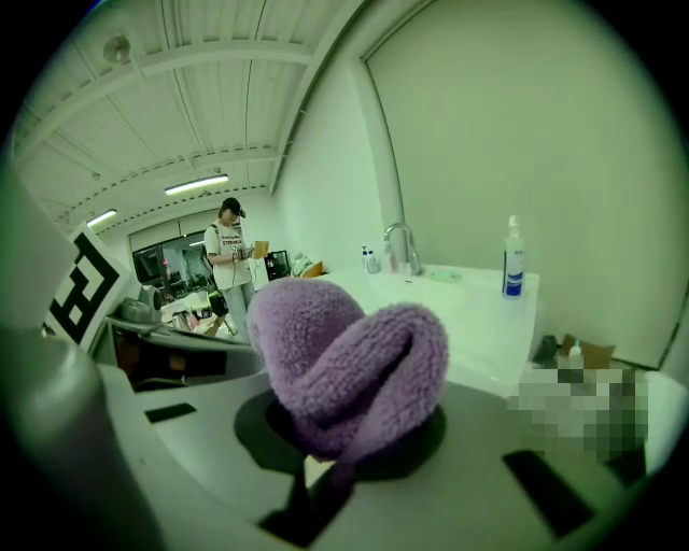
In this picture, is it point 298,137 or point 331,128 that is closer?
point 331,128

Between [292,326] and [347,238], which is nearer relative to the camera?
[292,326]

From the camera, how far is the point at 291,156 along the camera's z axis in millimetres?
2159

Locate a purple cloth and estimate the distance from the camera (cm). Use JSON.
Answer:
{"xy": [346, 366], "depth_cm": 5.4}

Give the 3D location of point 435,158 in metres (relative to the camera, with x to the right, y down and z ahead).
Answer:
(0.484, -0.650, 0.701)

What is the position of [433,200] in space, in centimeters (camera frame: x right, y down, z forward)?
(49.0, -43.8, 80.2)

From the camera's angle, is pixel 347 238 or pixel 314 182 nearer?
pixel 347 238

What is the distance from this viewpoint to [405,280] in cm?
75.0

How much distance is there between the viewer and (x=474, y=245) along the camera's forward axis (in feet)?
2.227

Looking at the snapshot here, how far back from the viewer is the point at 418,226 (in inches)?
36.90

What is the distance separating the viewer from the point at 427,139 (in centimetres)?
68.9

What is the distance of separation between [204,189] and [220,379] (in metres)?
4.823

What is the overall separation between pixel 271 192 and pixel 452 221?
14.409 ft

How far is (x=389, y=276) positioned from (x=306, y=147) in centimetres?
189.6

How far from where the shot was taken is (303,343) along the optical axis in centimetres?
6.3

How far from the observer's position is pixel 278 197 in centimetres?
355.5

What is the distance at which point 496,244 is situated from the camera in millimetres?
580

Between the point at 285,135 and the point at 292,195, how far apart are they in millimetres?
949
